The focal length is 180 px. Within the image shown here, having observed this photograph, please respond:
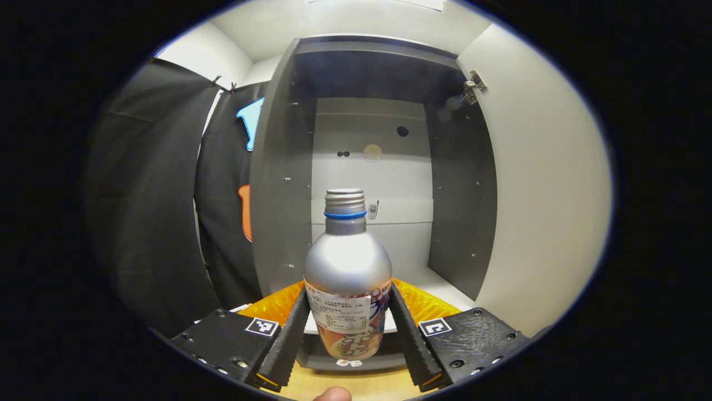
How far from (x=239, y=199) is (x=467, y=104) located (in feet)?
2.732

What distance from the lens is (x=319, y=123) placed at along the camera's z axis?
1.534 ft

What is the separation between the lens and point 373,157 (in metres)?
0.466

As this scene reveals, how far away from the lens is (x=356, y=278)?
0.091 m

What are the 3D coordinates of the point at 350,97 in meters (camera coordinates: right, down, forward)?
(-0.009, -0.370, 0.467)

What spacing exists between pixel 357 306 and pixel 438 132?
494 mm

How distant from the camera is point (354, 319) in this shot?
0.090 metres

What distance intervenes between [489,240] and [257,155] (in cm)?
37.7

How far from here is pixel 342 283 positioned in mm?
90

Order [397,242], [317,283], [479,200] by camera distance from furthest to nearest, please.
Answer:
[397,242] > [479,200] > [317,283]

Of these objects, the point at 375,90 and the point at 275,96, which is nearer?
the point at 275,96

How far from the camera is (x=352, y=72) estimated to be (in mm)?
305

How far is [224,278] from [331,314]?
0.849m

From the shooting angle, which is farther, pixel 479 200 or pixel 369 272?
pixel 479 200

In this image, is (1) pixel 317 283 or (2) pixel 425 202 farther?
(2) pixel 425 202

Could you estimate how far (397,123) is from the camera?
47.6cm

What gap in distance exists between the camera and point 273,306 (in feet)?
0.304

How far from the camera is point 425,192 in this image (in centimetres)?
46.5

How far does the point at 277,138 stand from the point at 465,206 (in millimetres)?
373

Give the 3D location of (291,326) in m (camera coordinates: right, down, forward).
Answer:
(-0.036, 0.081, 0.074)

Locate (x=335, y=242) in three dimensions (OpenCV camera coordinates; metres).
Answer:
(-0.011, 0.028, 0.105)

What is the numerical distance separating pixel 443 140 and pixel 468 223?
0.820 ft

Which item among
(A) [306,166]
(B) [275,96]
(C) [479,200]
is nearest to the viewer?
(B) [275,96]
